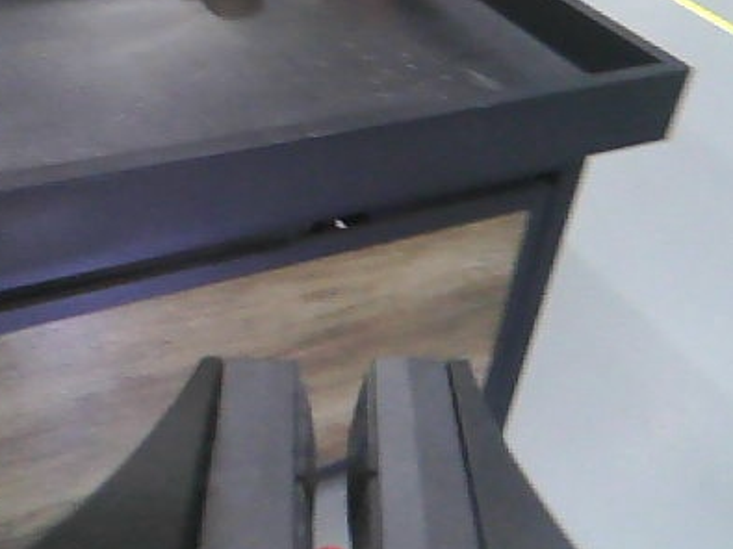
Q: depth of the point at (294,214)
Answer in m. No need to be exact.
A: ~0.90 metres
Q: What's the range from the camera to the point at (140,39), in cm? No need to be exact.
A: ~110 centimetres
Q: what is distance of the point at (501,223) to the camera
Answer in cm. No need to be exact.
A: ~117 centimetres
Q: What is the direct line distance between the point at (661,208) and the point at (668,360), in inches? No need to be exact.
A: ~22 inches
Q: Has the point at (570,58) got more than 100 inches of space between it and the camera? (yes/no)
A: No
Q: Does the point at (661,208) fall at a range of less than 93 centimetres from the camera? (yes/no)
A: No
